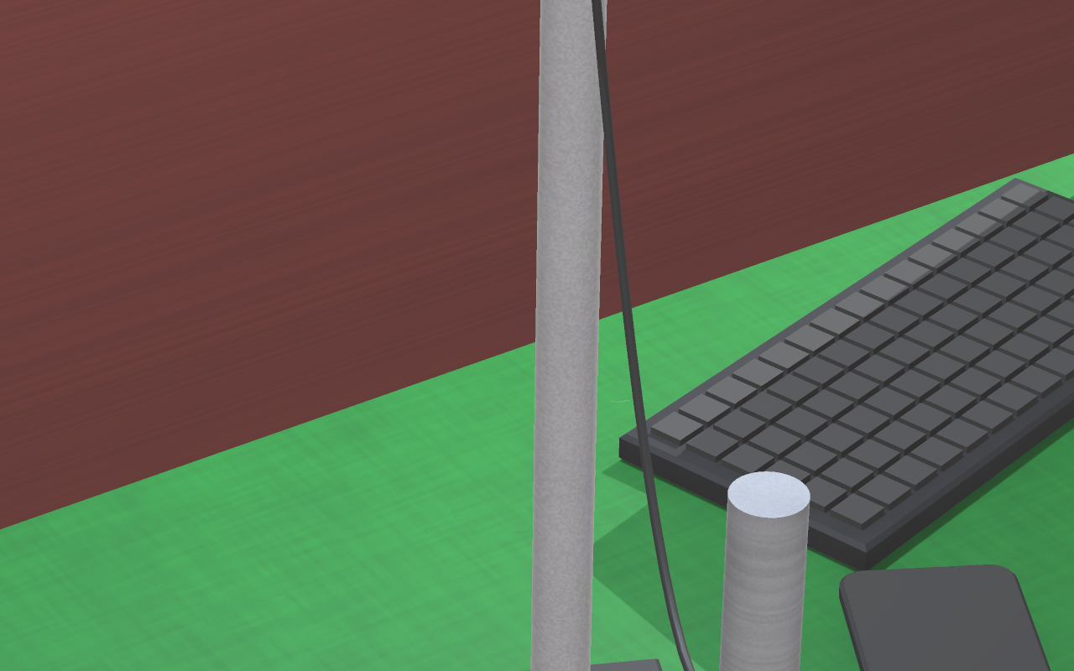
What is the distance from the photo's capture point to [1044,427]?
1.623 m

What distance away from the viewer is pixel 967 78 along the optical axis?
190.5 centimetres

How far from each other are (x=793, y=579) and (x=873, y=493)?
56.4 centimetres

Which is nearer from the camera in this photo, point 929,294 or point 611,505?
point 611,505

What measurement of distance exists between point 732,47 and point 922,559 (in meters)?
0.345

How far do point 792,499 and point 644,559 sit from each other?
1.819ft

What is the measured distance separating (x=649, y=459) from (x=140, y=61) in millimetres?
495

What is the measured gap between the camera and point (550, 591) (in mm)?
1359

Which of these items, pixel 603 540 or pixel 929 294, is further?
pixel 929 294

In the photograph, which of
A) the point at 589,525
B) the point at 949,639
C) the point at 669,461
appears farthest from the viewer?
the point at 669,461

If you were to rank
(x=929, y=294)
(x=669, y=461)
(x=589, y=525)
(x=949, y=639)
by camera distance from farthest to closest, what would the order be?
1. (x=929, y=294)
2. (x=669, y=461)
3. (x=949, y=639)
4. (x=589, y=525)

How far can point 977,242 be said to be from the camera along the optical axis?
5.712ft

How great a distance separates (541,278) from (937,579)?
306mm

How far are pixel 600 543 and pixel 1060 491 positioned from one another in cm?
20.1

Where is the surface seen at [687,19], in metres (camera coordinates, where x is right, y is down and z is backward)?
(0.071, -0.149, -1.774)

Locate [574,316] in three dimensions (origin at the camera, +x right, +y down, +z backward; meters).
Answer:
(0.013, -0.007, -1.296)

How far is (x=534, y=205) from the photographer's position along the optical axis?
177.1 cm

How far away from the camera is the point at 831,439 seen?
1597mm

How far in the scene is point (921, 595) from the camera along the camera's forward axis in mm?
1517

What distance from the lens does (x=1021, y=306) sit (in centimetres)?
169.5

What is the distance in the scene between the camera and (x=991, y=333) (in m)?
1.672

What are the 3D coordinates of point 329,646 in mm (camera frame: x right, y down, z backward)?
(-83, 124, -1496)
